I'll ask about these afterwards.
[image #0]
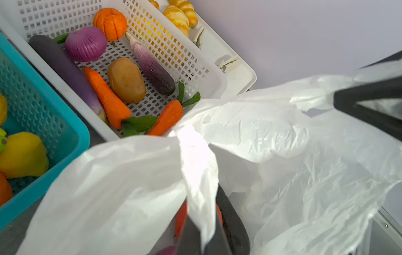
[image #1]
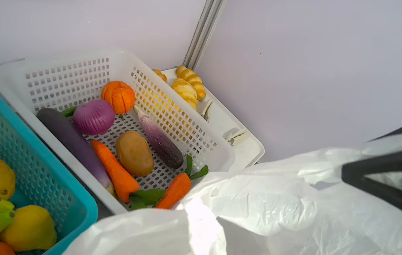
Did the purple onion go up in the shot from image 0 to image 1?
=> No.
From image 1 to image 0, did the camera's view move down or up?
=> Down.
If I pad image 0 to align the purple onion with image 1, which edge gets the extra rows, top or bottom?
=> Top.
